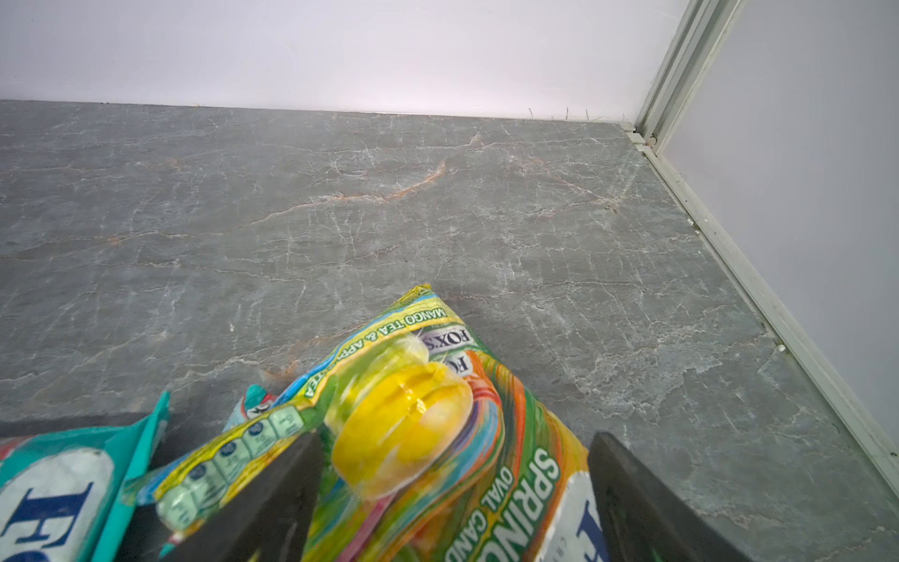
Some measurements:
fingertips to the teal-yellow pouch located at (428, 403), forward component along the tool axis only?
15 mm

